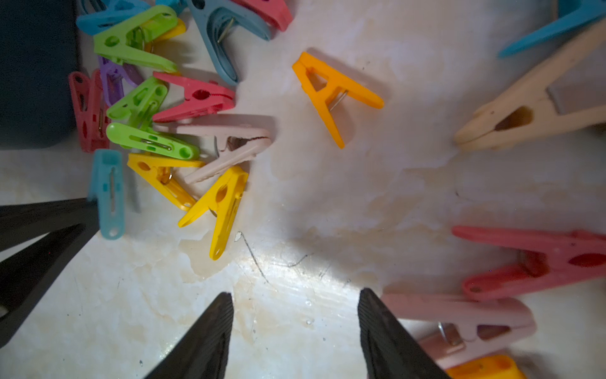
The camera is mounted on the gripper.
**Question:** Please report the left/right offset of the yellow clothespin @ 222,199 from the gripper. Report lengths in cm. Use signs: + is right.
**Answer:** -4.8

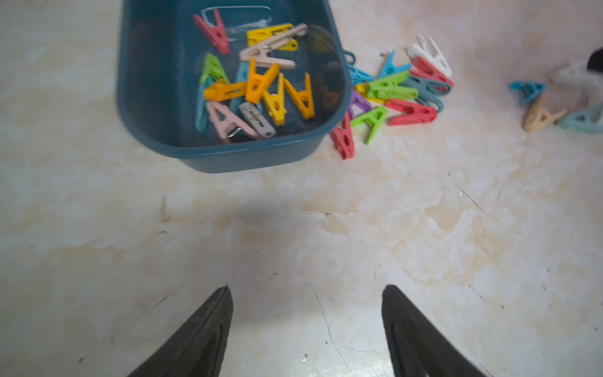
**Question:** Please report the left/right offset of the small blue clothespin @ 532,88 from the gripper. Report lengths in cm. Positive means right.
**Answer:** 29.2

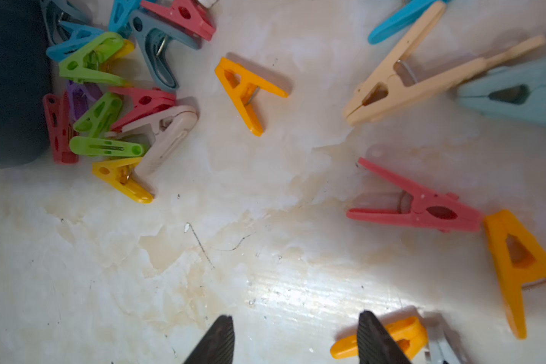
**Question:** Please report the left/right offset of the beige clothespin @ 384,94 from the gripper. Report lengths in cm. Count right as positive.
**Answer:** 4.2

